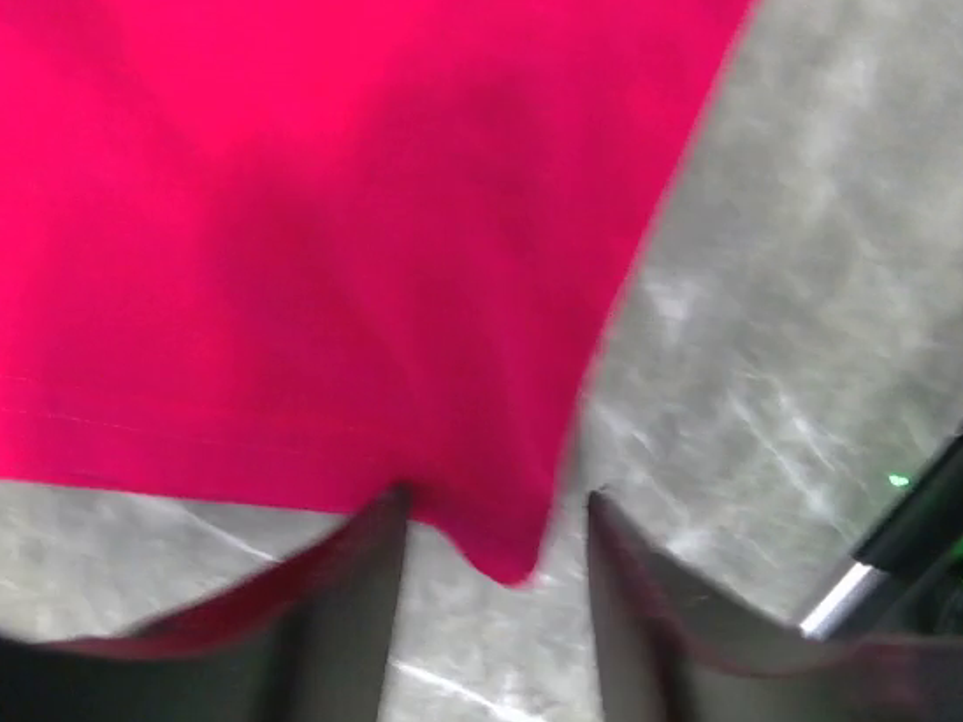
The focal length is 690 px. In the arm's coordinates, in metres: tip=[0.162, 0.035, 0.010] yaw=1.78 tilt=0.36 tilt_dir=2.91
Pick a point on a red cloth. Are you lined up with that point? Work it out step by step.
Red cloth: pixel (301, 248)
Spot straight below the gripper: (493, 494)
Error right in the picture ~ -0.033 m
Error up in the picture ~ 0.057 m
Picture right, in the arm's axes = (cos(yaw), sin(yaw)) = (cos(1.78), sin(1.78)) = (-0.208, 0.978)
Picture up, in the arm's axes = (-sin(yaw), cos(yaw)) = (-0.978, -0.208)
Move = error right * picture right + error up * picture up = -0.033 * (-0.208, 0.978) + 0.057 * (-0.978, -0.208) = (-0.049, -0.044) m
New position = tip + move = (0.162, 0.035) + (-0.049, -0.044) = (0.113, -0.009) m
Length of the move = sqrt((-0.049)**2 + (-0.044)**2) = 0.066 m
Lined up (within 0.02 m)? 0.066 >= 0.02, so no
